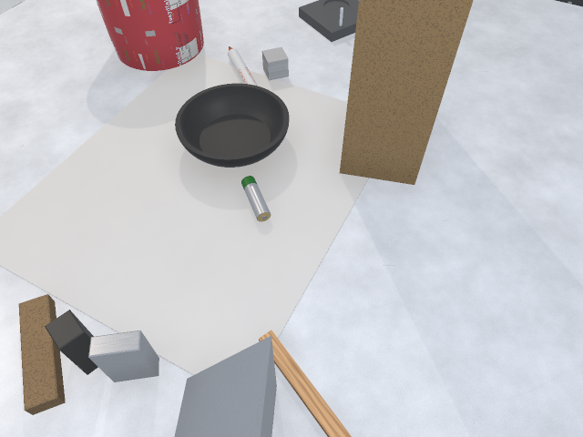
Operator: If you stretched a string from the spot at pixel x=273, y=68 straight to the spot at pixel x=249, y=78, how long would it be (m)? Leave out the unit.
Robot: 0.034
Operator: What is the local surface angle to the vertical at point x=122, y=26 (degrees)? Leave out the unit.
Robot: 1
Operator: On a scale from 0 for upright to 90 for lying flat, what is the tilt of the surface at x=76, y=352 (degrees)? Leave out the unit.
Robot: 0
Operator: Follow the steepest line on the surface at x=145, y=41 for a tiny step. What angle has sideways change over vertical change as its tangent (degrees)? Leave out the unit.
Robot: 2
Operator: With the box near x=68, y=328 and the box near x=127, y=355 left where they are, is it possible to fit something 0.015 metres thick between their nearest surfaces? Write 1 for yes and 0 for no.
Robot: 0
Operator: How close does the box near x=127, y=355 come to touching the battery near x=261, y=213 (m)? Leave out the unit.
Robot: 0.150
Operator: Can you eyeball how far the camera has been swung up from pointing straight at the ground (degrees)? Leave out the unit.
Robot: 37
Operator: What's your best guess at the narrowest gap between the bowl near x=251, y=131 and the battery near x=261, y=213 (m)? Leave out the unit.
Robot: 0.012
